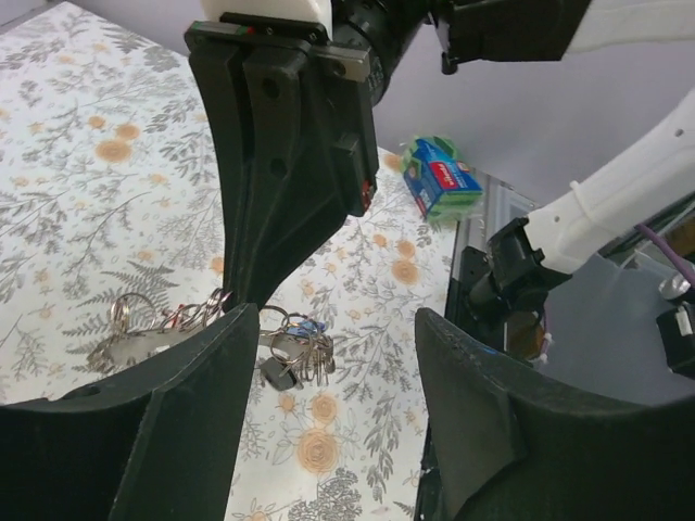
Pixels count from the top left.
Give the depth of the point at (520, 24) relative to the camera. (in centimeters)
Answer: 21.2
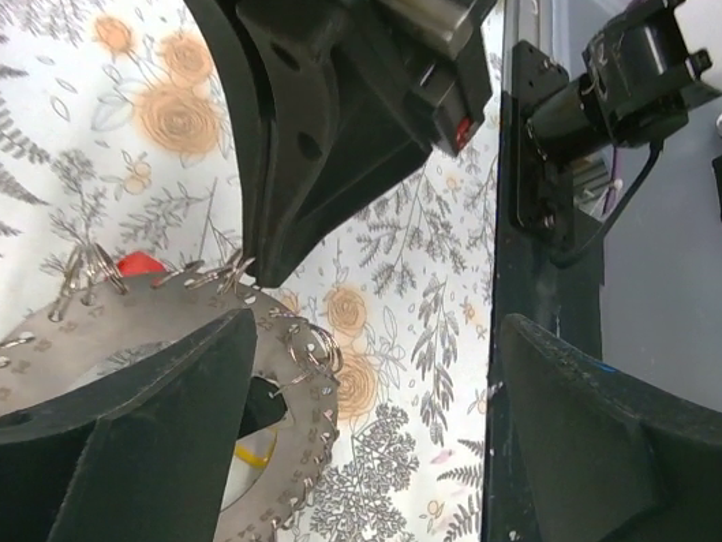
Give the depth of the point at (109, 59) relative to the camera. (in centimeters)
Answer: 28.3
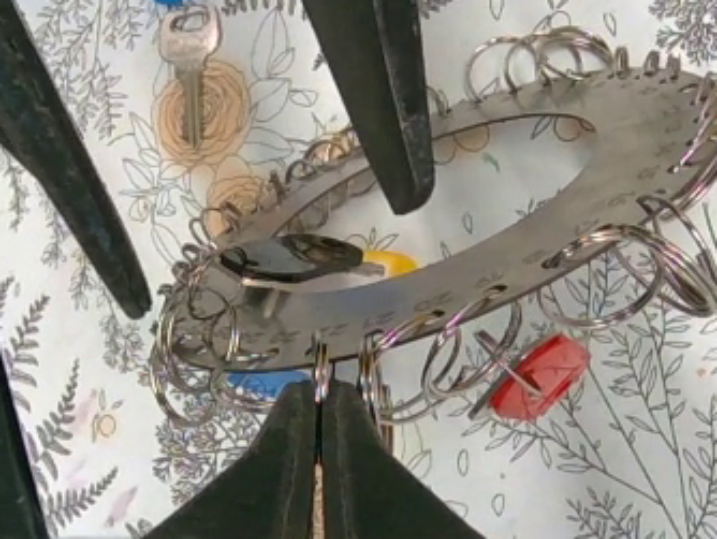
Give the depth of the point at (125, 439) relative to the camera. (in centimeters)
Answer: 29.3
